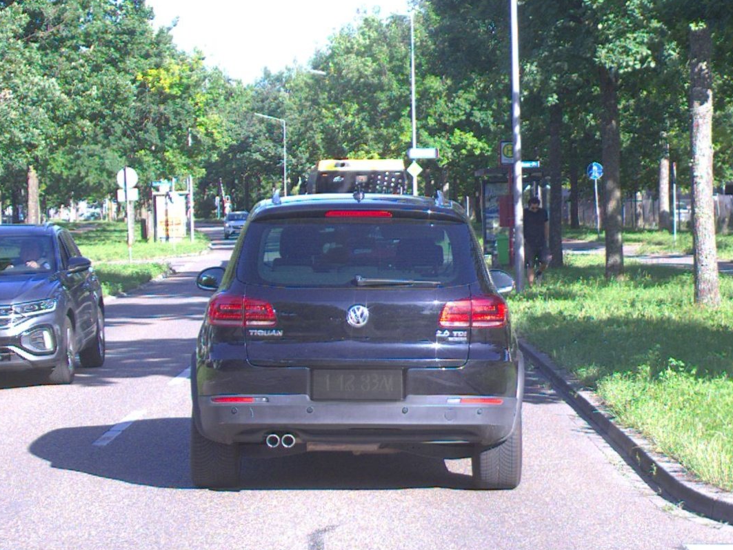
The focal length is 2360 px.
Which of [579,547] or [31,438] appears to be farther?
[31,438]

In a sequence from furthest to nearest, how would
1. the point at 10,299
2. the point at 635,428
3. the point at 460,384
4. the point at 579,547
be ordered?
the point at 10,299, the point at 635,428, the point at 460,384, the point at 579,547

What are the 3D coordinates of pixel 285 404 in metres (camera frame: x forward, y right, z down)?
(12.15, -0.41, 0.66)

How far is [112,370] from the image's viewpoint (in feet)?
80.4

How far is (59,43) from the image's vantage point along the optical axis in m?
57.8

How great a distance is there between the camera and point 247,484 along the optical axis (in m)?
12.6

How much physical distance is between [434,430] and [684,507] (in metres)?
1.58

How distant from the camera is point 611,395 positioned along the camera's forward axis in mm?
19444

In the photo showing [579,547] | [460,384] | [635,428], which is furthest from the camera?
[635,428]

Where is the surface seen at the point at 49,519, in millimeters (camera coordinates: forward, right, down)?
(11990, -1599, 1230)

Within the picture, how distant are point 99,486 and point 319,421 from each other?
1.98 m

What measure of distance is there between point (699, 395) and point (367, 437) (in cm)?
542

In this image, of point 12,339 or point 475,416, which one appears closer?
point 475,416

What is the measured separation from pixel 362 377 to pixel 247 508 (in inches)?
40.1

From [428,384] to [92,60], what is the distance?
162ft

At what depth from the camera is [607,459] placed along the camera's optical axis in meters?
15.2

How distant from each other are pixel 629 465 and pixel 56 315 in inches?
355

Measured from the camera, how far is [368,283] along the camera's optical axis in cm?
1205

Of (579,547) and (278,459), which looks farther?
(278,459)

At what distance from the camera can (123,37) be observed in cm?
5969

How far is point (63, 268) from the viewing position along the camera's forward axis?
23518 mm

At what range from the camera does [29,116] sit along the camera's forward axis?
48956 mm

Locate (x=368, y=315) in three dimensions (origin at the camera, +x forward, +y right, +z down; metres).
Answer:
(12.05, 0.01, 0.20)
